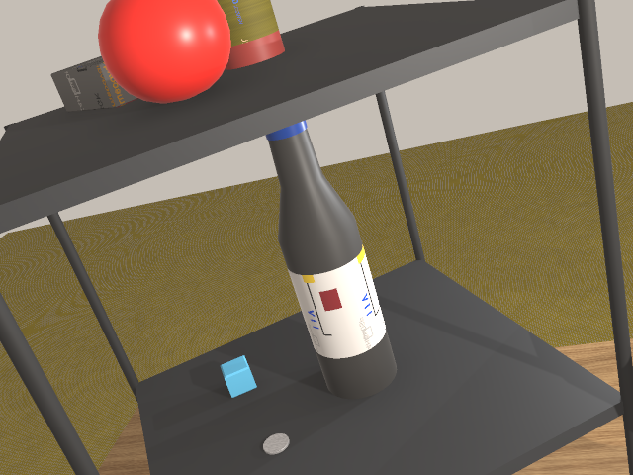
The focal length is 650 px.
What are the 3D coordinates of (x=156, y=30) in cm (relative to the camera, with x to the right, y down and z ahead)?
(-8.4, -10.8, 34.1)

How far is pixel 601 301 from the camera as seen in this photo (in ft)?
8.081

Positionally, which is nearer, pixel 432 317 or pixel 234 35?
pixel 234 35

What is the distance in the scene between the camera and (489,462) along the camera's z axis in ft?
1.379

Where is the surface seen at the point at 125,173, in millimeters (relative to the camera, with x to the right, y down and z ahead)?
(-83, -28, 283)

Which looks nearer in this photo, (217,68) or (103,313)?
(217,68)

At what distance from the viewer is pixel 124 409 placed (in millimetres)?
2711

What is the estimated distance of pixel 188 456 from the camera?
509 mm

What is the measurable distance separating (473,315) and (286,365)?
17.2 cm

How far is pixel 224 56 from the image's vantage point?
1.217 ft

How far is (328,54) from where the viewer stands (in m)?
0.388

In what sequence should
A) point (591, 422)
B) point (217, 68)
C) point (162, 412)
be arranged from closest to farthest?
point (217, 68) < point (591, 422) < point (162, 412)

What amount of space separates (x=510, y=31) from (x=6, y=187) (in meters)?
0.254

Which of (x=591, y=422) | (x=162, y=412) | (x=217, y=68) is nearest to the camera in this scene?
(x=217, y=68)

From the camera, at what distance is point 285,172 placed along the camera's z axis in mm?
456

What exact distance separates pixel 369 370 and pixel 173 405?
0.189 meters

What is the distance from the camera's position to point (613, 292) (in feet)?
1.313

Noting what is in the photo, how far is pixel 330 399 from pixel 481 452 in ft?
0.446

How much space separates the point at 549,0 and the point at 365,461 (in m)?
0.314

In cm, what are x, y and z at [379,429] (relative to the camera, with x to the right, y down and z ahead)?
(4.6, 14.1, 47.6)

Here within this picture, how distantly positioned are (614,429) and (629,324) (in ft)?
5.597

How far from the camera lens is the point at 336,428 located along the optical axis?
0.490 metres

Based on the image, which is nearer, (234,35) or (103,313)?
(234,35)
